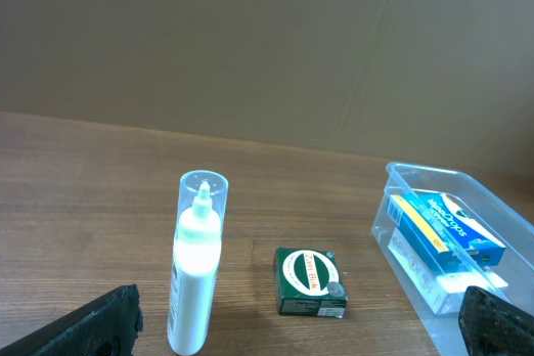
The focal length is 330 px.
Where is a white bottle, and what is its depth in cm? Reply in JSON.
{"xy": [197, 233], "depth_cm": 20.3}
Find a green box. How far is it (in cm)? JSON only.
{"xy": [312, 296], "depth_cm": 29.9}
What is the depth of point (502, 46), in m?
0.614
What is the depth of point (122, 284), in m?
0.290
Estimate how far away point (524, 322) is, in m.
0.070
